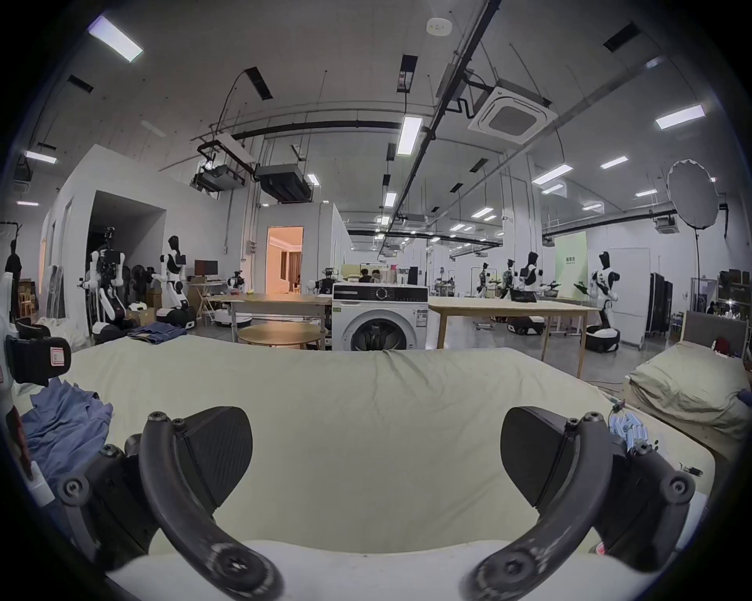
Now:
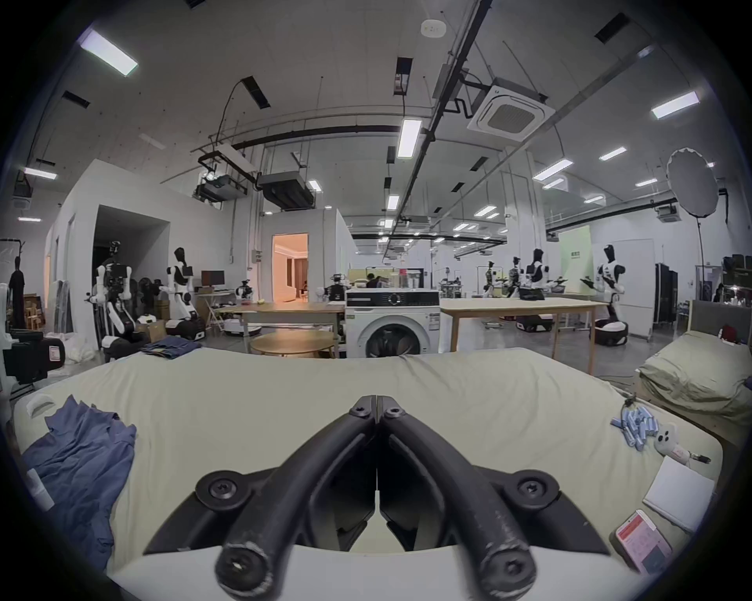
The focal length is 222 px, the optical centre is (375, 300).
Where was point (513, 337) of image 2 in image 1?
[503, 339]
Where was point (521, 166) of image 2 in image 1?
[521, 169]
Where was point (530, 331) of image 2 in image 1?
[521, 334]
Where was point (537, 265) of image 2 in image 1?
[531, 269]
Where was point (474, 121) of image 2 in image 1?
[475, 121]
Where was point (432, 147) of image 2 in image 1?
[432, 146]
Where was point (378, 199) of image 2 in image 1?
[376, 196]
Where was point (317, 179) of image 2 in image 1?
[315, 172]
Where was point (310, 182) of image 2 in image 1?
[309, 176]
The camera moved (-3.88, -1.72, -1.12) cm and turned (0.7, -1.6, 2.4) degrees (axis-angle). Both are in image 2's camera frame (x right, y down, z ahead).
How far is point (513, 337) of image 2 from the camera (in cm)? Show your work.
Match in image 1: (503, 339)
Lens distortion: too large to triangulate
Depth by eye ≈ 325.3 cm
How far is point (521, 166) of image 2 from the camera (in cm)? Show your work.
Match in image 1: (521, 169)
Lens distortion: too large to triangulate
Depth by eye ≈ 517.9 cm
